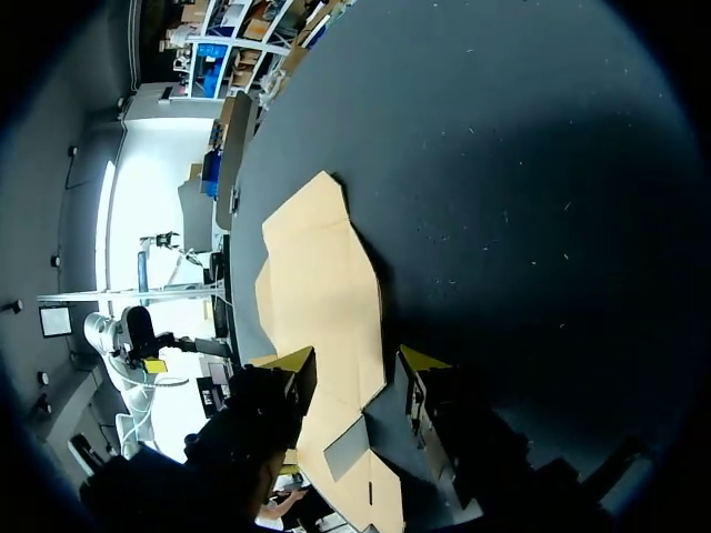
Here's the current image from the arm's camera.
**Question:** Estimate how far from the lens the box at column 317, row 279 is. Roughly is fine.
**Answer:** 0.19 meters

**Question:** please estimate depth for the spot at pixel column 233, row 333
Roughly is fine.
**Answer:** 1.26 meters

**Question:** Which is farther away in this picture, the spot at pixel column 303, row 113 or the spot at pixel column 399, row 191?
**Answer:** the spot at pixel column 303, row 113

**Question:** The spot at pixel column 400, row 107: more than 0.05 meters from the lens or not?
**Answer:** yep

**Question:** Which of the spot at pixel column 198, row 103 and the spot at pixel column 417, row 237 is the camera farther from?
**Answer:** the spot at pixel column 198, row 103

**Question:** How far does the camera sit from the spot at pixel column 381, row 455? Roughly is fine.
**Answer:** 0.13 meters

